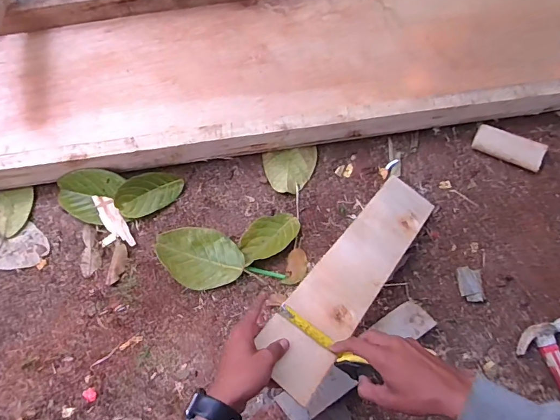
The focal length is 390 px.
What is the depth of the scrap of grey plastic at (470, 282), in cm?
70.7
